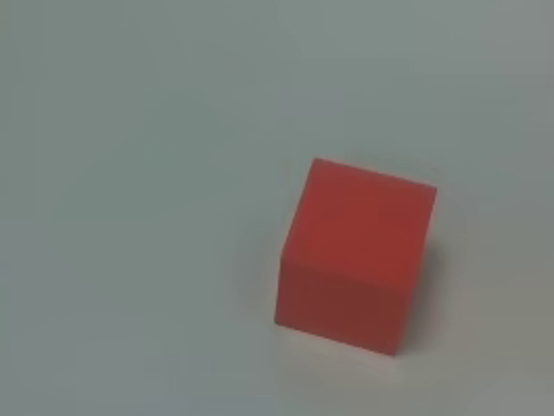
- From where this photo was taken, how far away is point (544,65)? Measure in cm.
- Approximately 47.8 centimeters.
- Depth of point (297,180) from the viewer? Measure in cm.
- Approximately 43.6 centimeters.
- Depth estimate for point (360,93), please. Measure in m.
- Approximately 0.463 meters.
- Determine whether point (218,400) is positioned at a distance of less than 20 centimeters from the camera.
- No.
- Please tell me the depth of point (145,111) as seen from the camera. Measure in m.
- Approximately 0.451 meters.
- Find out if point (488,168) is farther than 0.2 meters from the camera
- Yes.
